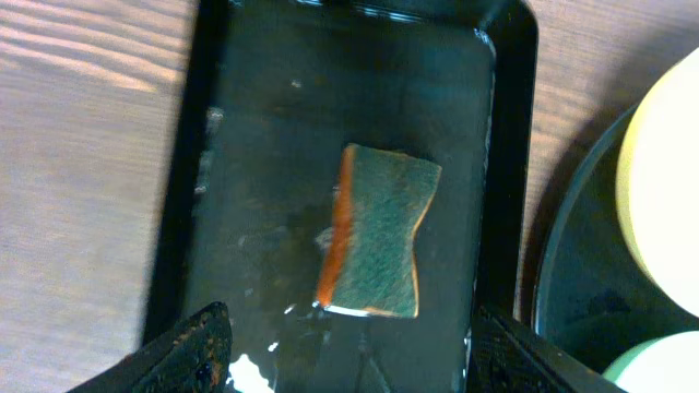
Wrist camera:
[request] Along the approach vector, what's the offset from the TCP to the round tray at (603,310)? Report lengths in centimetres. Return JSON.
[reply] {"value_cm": 10.4}
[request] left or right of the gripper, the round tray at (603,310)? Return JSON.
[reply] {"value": "right"}
